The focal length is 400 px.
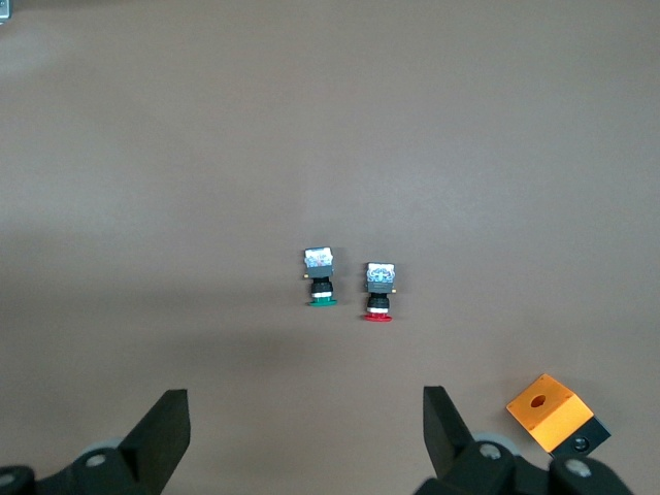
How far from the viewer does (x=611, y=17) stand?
20.47 inches

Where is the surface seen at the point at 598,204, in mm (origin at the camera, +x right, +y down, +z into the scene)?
(356, -59, 529)

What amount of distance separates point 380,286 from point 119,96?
1.477ft

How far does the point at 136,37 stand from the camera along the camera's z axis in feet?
1.82

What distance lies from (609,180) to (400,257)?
11.65 inches

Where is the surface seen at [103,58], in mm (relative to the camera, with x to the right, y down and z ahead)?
(-323, -269, 557)

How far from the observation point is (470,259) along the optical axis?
0.54 m

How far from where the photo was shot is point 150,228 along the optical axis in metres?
0.56

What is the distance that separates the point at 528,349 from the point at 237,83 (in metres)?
0.54

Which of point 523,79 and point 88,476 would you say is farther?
point 523,79

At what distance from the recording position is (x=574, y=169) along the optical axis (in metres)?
0.53

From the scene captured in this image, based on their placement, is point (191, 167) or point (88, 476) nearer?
point (88, 476)

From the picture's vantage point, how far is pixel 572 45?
0.52 m

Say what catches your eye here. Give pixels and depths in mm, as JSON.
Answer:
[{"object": "orange block", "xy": [549, 411], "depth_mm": 472}]

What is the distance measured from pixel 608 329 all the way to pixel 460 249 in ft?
0.74

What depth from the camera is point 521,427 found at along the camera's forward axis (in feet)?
1.78

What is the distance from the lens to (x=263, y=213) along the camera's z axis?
1.813 feet

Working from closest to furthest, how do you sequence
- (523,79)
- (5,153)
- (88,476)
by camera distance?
1. (88,476)
2. (523,79)
3. (5,153)
